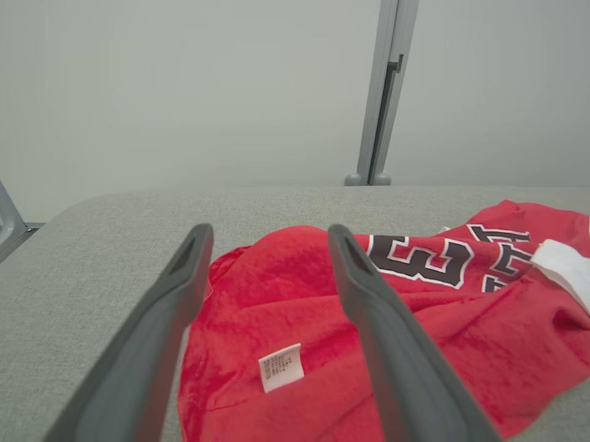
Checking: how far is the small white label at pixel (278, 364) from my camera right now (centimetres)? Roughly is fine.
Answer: It's about 18 centimeters away.
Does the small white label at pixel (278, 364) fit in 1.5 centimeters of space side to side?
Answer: no
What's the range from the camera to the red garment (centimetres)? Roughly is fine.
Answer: Around 18 centimeters.
